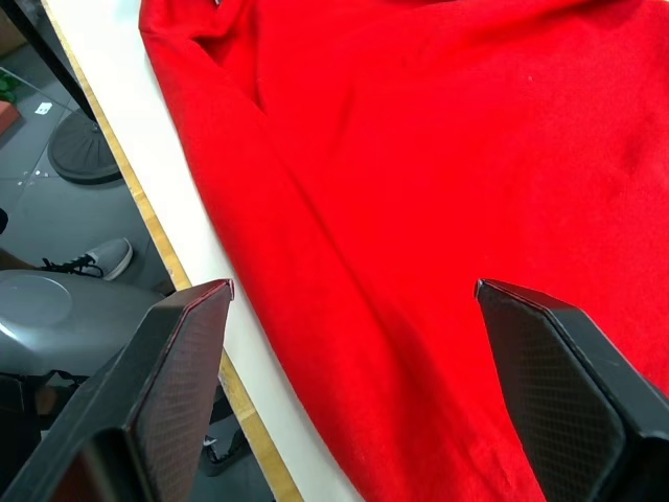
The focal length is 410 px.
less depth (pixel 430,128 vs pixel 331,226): pixel 331,226
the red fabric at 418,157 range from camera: 0.191m
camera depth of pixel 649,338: 0.134m
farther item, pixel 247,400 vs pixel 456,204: pixel 456,204
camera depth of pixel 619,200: 0.162m
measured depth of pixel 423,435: 0.125m
